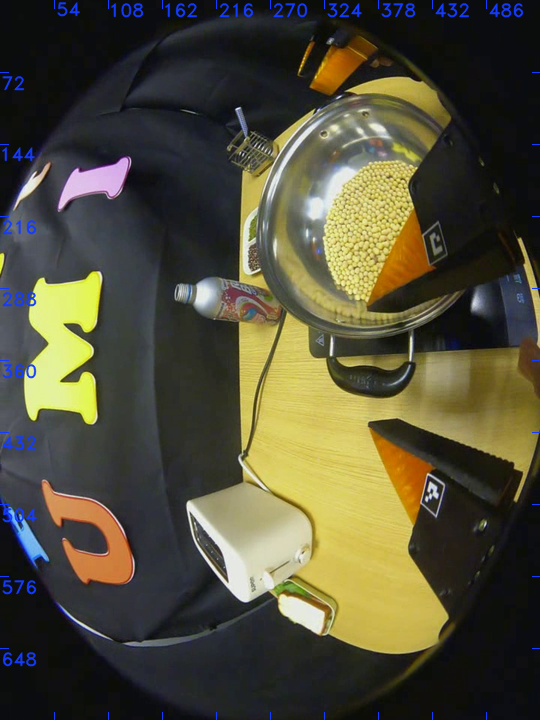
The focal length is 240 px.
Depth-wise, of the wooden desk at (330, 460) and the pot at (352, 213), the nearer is the pot.
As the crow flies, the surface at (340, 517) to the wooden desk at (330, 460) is 9.1 cm.
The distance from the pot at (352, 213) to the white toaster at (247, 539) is 43.4 cm.
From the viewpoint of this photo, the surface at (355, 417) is 26.6 cm away.
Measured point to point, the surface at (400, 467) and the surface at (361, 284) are 17.3 cm apart.
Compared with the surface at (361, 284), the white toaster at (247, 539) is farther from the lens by 5.4 cm.
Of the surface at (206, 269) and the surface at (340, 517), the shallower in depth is the surface at (340, 517).
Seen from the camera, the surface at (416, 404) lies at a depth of 19.9 cm.
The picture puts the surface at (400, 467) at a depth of 9.6 cm.
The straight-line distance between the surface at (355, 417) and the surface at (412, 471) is 18.8 cm.
